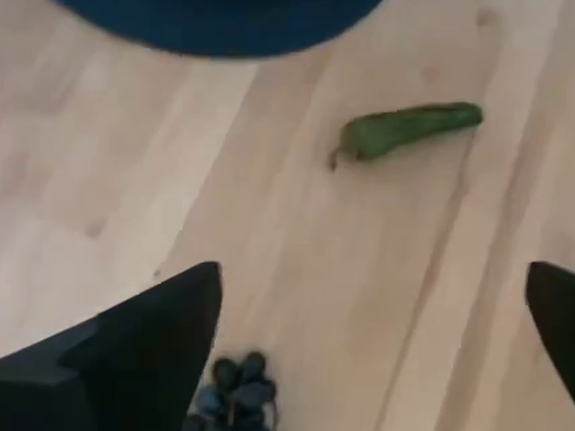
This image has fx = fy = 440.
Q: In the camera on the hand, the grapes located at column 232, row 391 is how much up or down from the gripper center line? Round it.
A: 6 in down
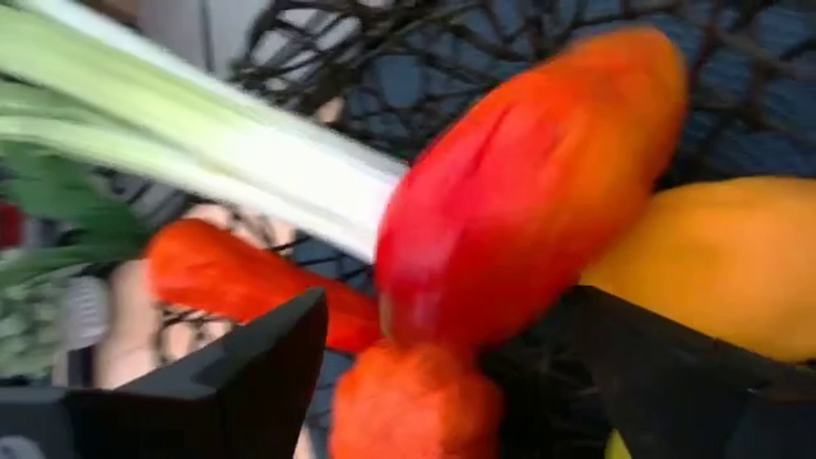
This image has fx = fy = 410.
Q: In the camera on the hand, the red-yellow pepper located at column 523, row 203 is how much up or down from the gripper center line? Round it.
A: 1 in up
